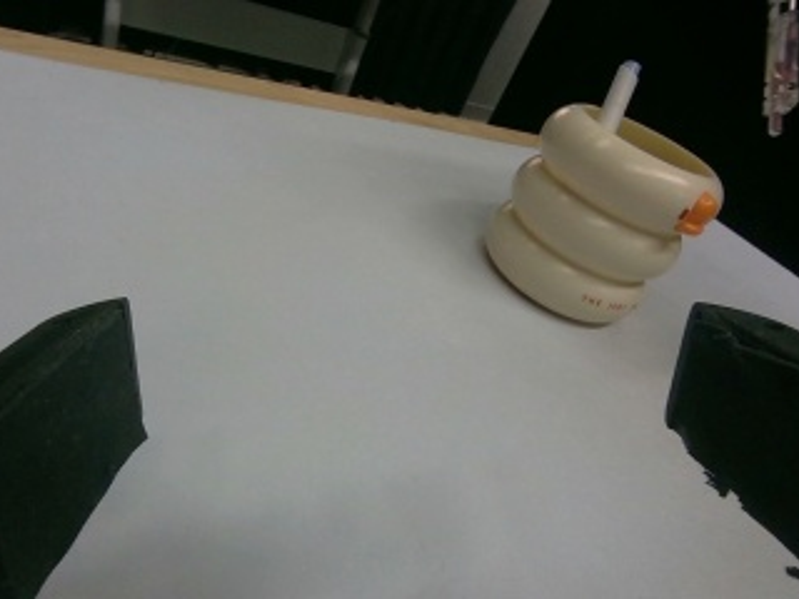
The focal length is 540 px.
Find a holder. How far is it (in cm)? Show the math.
Location: (595, 218)
Endpoints: (520, 172), (676, 262)
Span in the image = sqrt((676 - 520)^2 + (262 - 172)^2) = 180 px
True span ≈ 9.7 cm
Depth = focal length * true span / span in the image = 540 * 9.7 / 180 = 29.1 cm
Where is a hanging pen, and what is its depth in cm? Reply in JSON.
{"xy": [777, 63], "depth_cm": 24.6}
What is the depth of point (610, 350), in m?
0.31
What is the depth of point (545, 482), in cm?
21.2
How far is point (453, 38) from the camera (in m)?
2.45
